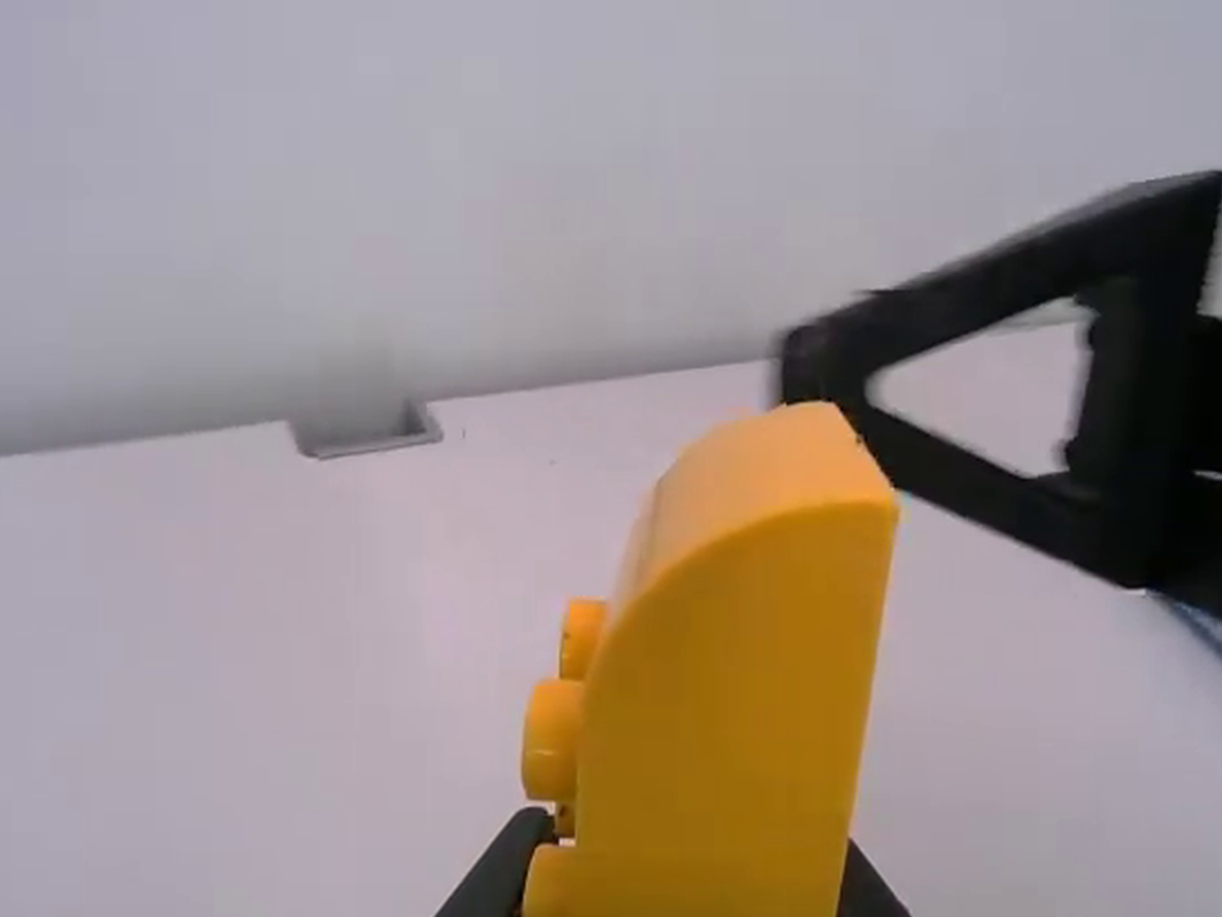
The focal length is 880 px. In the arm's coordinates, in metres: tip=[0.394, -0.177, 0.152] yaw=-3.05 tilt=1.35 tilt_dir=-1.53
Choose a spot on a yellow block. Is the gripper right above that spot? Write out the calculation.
Yellow block: pixel (722, 751)
Where the gripper would land: (666, 850)
Error right in the image ~ -0.004 m
Error up in the image ~ -0.016 m (measured in the arm's xy plane; from this camera angle, the point appears above the landing spot)
Image right, in the arm's axes = (cos(yaw), sin(yaw)) = (cos(-3.05), sin(-3.05)) = (-0.996, -0.091)
Image up, in the arm's axes = (-sin(yaw), cos(yaw)) = (0.091, -0.996)
Move = error right * image right + error up * image up = -0.004 * (-0.996, -0.091) + (-0.016) * (0.091, -0.996) = (0.003, 0.016) m
Target = tip + move = (0.394, -0.177) + (0.003, 0.016) = (0.397, -0.161) m
Length of the move = sqrt(0.003**2 + 0.016**2) = 0.016 m
Lined up (within 0.02 m)? 0.016 < 0.02, so yes
